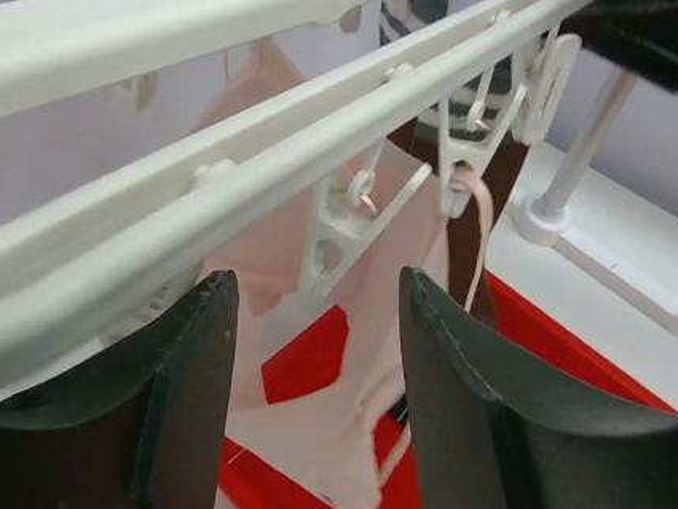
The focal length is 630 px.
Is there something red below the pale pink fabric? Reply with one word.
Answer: Yes
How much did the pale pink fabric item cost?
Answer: I can't tell its price.
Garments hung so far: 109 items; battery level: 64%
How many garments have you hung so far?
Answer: I have hung 109 items so far.
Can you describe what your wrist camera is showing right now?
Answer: White plastic bars run diagonally across the view, with white clips hanging from them and pale pink fabric below. Something red lies beneath the fabric, and a dark striped item is visible near the top. Two dark gripper fingers reach in from the bottom corners.
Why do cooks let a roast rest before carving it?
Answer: Resting lets the juices settle back into the meat so fewer run out when it is cut.
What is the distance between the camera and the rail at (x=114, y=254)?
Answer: About 10.4 cm.
